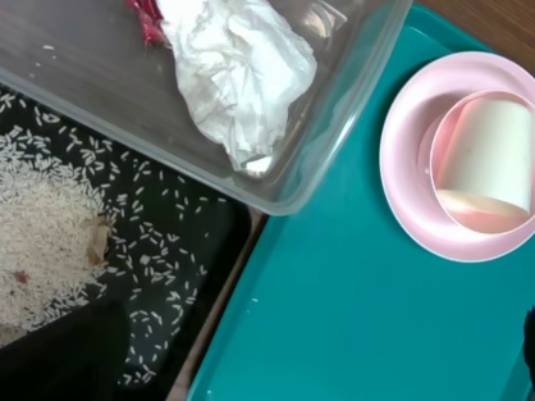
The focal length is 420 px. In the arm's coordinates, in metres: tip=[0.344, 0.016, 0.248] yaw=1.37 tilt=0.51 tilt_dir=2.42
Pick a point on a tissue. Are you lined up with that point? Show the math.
Tissue: pixel (246, 62)
Going straight down, the gripper lands at: (244, 206)
Gap right in the picture: about -0.002 m
Gap up in the picture: about 0.108 m
Picture right, in the arm's axes = (cos(yaw), sin(yaw)) = (cos(1.37), sin(1.37)) = (0.199, 0.980)
Picture up, in the arm's axes = (-sin(yaw), cos(yaw)) = (-0.980, 0.199)
Move = gap right * picture right + gap up * picture up = -0.002 * (0.199, 0.980) + 0.108 * (-0.980, 0.199) = (-0.106, 0.020) m
New position = tip + move = (0.344, 0.016) + (-0.106, 0.020) = (0.238, 0.036) m
Distance to move = sqrt((-0.106)^2 + 0.020^2) = 0.108 m
Lined up (within 0.02 m)? 0.108 >= 0.02, so no
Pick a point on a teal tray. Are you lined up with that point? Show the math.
Teal tray: pixel (362, 319)
Going straight down, the gripper lands at: (244, 206)
Gap right in the picture: about 0.105 m
Gap up in the picture: about -0.103 m
Picture right, in the arm's axes = (cos(yaw), sin(yaw)) = (cos(1.37), sin(1.37)) = (0.199, 0.980)
Picture up, in the arm's axes = (-sin(yaw), cos(yaw)) = (-0.980, 0.199)
Move = gap right * picture right + gap up * picture up = 0.105 * (0.199, 0.980) + (-0.103) * (-0.980, 0.199) = (0.122, 0.082) m
New position = tip + move = (0.344, 0.016) + (0.122, 0.082) = (0.466, 0.098) m
Distance to move = sqrt(0.122^2 + 0.082^2) = 0.147 m
Lined up (within 0.02 m)? 0.147 >= 0.02, so no
